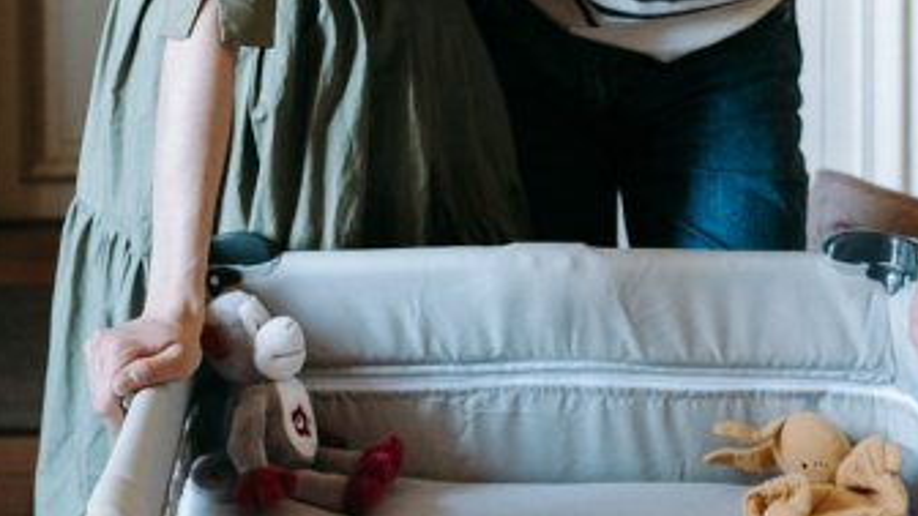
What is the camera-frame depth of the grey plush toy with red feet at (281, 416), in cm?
169.9
